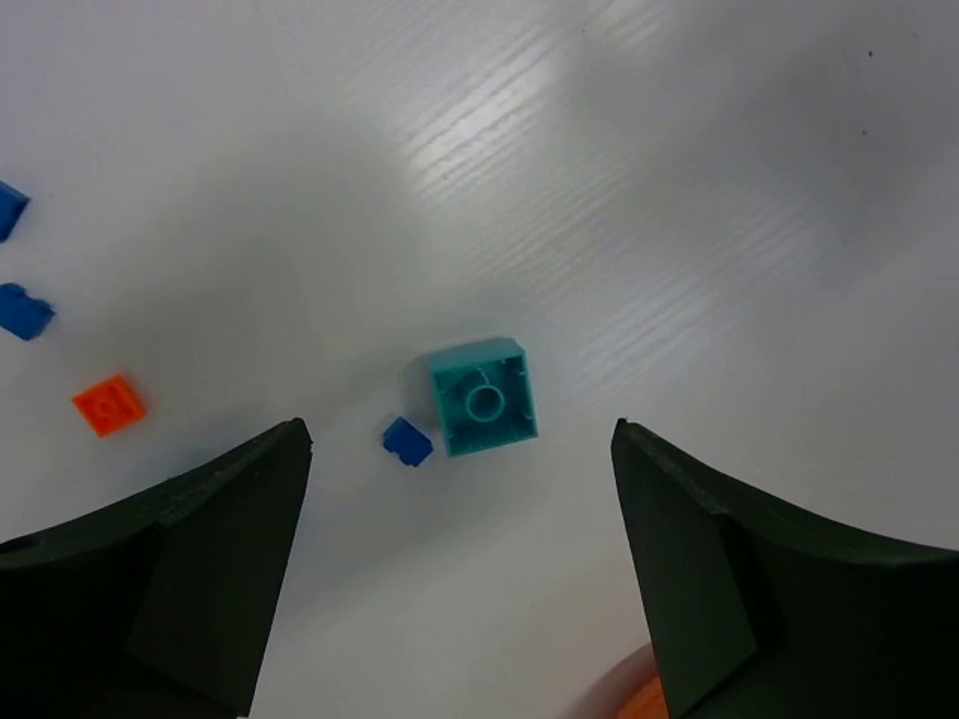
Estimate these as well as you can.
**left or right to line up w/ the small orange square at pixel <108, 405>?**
left

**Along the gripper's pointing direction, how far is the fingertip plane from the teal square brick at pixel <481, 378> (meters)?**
approx. 0.039 meters

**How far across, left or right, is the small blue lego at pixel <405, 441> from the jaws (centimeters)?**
left: 2.2 centimeters

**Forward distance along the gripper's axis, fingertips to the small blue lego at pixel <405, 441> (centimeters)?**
approx. 3.2 centimeters

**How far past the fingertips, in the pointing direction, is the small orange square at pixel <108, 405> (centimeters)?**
approx. 3.1 centimeters

